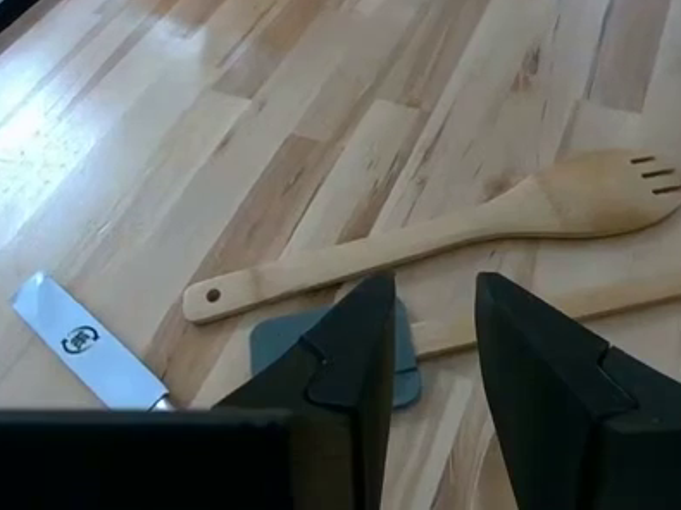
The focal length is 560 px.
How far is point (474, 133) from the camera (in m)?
0.377
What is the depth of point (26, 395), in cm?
30.2
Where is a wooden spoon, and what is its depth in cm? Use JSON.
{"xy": [607, 192], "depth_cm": 32.7}
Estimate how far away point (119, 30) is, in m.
0.486
